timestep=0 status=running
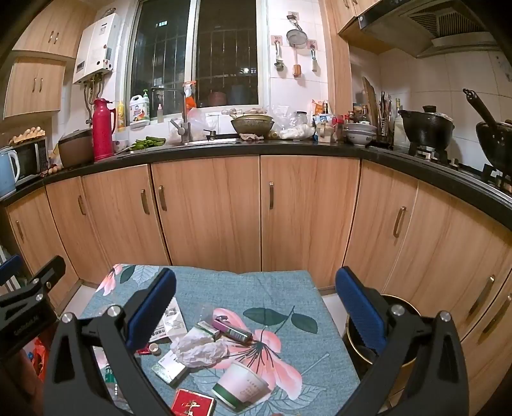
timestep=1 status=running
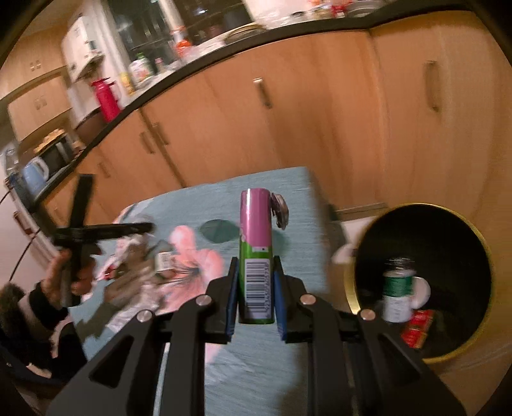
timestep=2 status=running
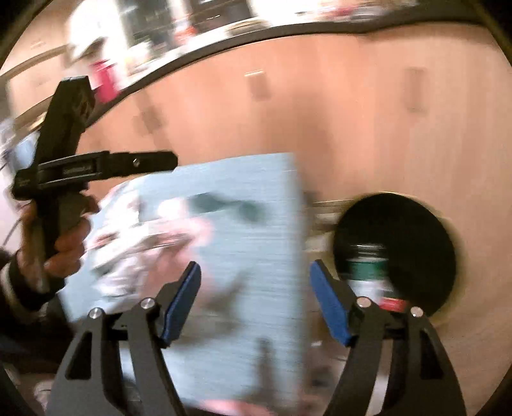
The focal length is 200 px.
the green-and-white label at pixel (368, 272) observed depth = 33.7 cm
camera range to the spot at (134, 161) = 15.1 cm
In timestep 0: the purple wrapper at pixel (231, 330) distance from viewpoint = 33.9 cm
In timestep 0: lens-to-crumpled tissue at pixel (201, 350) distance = 28.1 cm
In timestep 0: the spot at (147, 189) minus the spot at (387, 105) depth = -19.2 cm
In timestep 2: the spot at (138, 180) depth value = 56.2 cm
